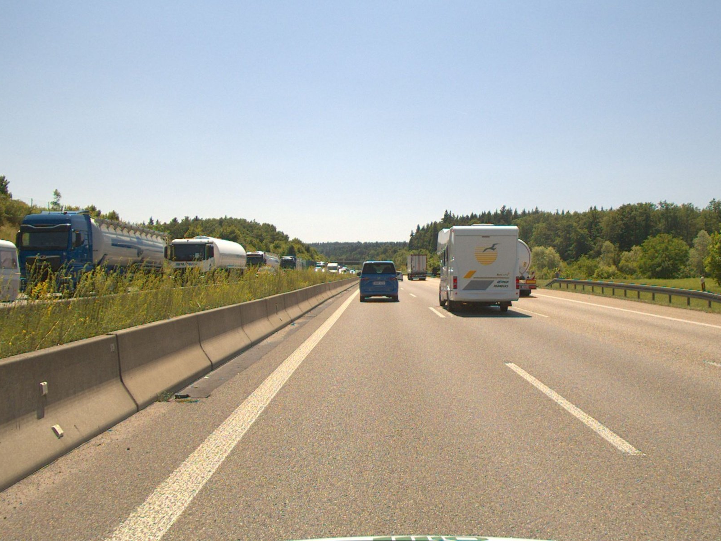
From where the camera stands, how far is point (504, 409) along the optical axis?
7.92 metres

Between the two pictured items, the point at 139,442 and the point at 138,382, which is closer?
the point at 139,442

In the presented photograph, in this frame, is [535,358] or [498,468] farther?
[535,358]

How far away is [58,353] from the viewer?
6376 millimetres

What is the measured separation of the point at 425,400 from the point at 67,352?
12.9 ft

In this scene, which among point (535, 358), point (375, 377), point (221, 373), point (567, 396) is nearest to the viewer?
point (567, 396)

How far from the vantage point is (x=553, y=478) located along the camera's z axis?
536 cm

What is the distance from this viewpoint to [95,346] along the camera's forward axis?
7.17 metres

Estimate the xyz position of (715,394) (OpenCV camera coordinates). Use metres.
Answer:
(4.36, 1.45, 8.77)

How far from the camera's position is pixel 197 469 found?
5666 millimetres

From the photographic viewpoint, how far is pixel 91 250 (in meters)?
35.9

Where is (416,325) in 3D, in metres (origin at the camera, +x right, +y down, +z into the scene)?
(1.51, 1.42, 19.58)

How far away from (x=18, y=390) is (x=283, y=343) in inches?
374

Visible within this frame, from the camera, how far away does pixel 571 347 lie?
1403 cm

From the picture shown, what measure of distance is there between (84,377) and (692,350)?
11.0 metres

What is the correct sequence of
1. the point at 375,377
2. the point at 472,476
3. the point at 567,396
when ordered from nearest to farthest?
the point at 472,476, the point at 567,396, the point at 375,377

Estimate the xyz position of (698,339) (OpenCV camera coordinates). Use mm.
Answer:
(7393, 1436, 15621)

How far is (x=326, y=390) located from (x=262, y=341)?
6.70 metres

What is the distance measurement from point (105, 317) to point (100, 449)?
2630mm

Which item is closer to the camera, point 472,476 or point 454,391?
point 472,476

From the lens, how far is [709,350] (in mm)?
13395

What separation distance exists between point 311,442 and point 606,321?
53.9ft

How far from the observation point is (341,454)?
6.02m
